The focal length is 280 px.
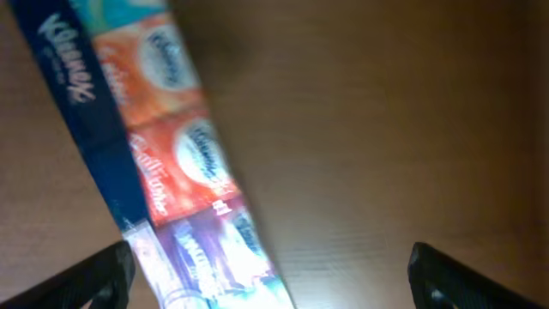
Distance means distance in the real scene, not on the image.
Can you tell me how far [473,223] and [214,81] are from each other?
0.253 metres

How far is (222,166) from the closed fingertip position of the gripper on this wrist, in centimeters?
7.6

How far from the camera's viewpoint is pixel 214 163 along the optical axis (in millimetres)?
158

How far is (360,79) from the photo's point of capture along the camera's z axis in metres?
0.228

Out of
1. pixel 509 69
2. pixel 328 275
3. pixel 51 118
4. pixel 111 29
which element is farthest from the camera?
pixel 509 69

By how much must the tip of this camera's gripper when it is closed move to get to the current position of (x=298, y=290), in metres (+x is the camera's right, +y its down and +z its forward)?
(0.021, 0.075, 0.129)

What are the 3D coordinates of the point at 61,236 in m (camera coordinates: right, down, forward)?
(-0.151, 0.059, 0.198)

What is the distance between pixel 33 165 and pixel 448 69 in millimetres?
334

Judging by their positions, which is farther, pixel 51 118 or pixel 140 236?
pixel 51 118

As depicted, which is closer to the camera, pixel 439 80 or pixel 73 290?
pixel 73 290

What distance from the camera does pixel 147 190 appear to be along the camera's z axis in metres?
0.151

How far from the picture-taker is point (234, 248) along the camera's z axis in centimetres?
16.5

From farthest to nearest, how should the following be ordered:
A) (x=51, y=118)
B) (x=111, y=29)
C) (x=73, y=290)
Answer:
(x=51, y=118)
(x=111, y=29)
(x=73, y=290)

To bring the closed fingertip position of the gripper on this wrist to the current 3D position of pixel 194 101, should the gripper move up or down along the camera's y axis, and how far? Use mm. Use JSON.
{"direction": "up", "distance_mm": 63}

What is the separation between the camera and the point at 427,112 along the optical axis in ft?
0.778

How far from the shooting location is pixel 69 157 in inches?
7.80

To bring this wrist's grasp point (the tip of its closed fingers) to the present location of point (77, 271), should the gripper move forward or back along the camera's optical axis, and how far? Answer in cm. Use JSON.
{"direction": "back", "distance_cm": 2.5}

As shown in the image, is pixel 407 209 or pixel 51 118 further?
pixel 407 209

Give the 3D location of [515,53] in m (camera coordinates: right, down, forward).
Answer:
(0.220, -0.090, 0.249)

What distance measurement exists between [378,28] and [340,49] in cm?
3.9

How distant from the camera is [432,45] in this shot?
0.237m

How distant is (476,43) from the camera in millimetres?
243

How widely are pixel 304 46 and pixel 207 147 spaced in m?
0.121

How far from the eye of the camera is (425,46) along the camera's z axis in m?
0.236

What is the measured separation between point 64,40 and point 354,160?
0.668 feet

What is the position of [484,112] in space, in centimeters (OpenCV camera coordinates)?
(18.9, -3.6, 24.5)

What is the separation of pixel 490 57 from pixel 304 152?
18.9 cm
